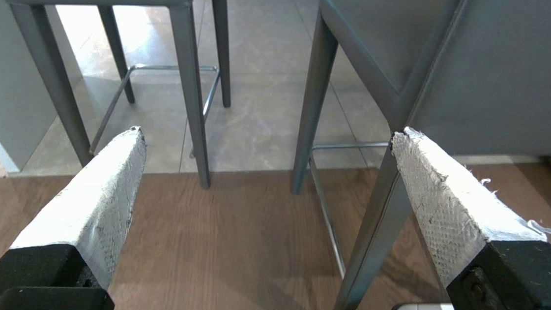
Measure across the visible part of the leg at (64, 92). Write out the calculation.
Real span ≈ 37.3 cm
Edge pixels: (26, 5), (89, 147)
Apparent span = sqrt((89 - 26)^2 + (147 - 5)^2) = 155 px
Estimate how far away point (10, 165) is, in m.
0.960
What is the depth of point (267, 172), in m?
0.989
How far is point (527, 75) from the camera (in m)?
0.242
